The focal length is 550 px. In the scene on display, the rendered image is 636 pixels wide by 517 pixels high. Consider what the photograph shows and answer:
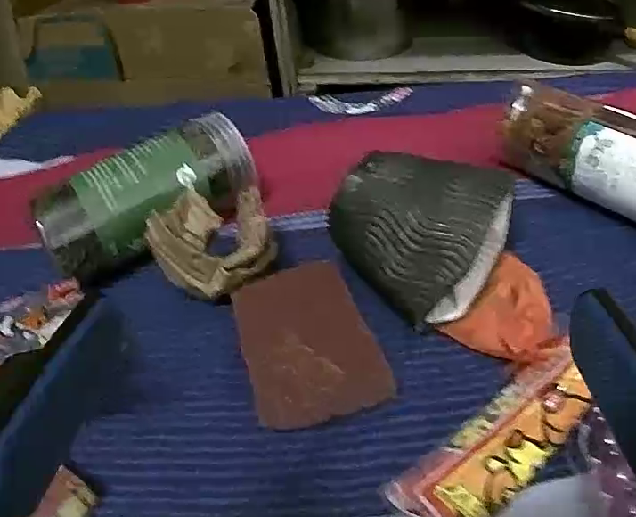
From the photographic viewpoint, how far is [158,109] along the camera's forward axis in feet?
1.39

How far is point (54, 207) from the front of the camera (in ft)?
0.88

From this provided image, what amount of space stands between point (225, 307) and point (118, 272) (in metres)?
0.07

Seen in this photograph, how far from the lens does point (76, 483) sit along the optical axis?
188 mm

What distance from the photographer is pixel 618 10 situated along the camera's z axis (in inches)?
28.18

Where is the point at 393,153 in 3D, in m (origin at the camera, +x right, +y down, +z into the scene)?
(0.037, -0.052, 0.269)

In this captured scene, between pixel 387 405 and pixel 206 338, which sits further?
pixel 206 338

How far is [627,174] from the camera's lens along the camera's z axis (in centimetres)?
26.5

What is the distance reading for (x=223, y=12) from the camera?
0.60 meters

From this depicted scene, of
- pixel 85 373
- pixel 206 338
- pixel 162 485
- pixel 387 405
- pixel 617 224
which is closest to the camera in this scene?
pixel 85 373

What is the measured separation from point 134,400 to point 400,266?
136 millimetres

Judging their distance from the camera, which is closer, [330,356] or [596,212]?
[330,356]

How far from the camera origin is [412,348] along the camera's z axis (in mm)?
247

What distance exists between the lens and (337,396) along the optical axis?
0.22m

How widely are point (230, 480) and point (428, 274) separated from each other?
12.2 centimetres

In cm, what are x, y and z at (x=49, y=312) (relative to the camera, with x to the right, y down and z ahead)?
(-12.4, 3.0, 23.5)

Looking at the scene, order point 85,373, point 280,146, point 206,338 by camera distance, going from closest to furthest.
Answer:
1. point 85,373
2. point 206,338
3. point 280,146

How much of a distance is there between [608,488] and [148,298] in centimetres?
23.6

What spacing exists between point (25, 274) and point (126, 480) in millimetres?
156

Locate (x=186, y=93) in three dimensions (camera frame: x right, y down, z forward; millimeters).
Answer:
(-168, -203, 659)

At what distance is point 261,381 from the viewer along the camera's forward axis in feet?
0.76

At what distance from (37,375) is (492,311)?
8.19 inches

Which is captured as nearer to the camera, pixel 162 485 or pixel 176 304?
pixel 162 485
